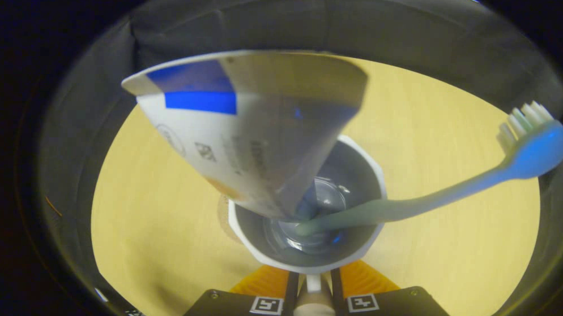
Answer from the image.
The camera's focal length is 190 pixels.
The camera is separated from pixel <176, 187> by 20.0 centimeters.
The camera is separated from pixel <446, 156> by 17.7 centimeters.
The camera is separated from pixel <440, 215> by 13.9 centimeters.
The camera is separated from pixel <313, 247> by 11.2 centimeters.
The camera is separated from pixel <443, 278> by 9.4 centimeters.
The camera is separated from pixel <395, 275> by 11.9 centimeters.
